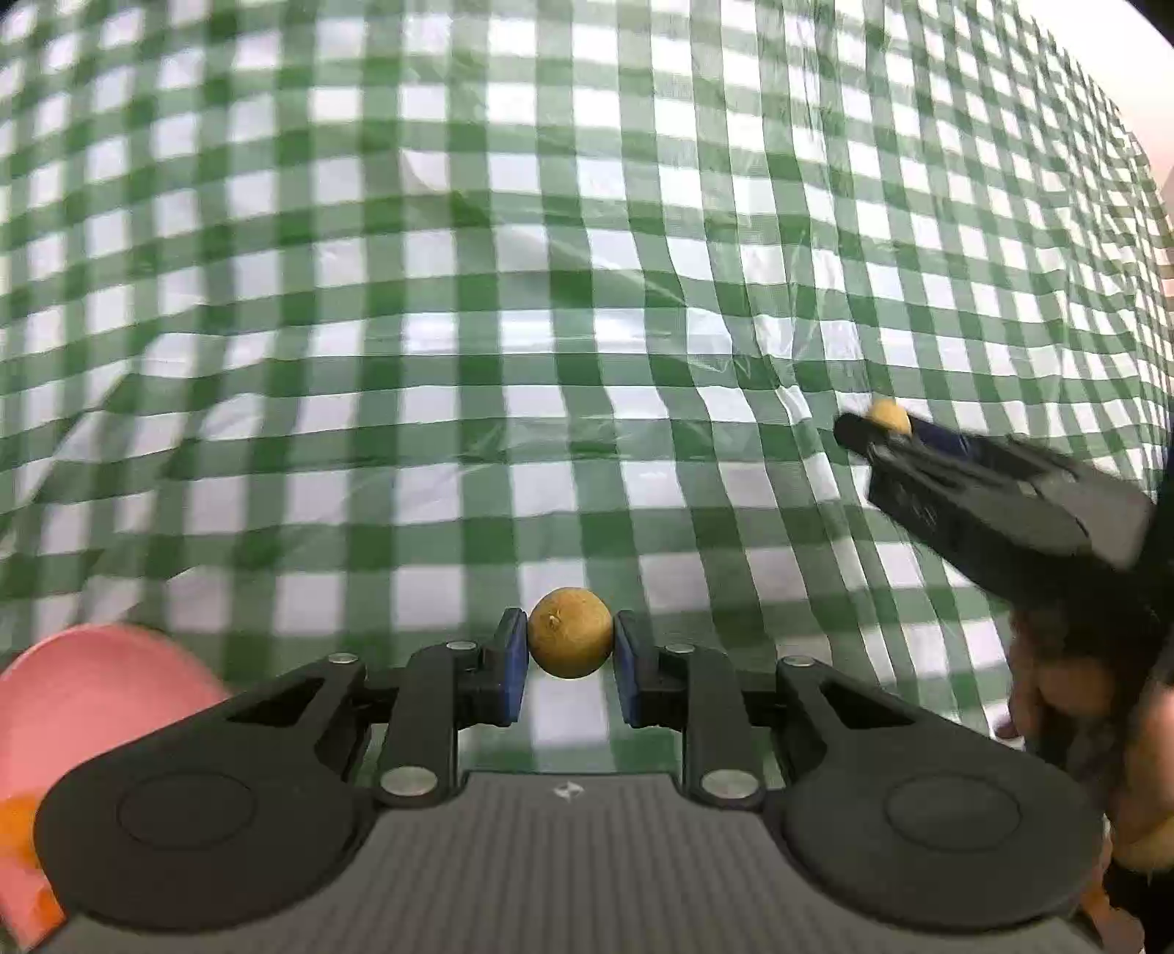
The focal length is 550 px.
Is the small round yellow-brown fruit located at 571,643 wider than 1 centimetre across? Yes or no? Yes
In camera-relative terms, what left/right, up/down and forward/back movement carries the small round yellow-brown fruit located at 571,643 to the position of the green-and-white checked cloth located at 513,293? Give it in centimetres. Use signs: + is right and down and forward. -3.8, -16.3, 21.4
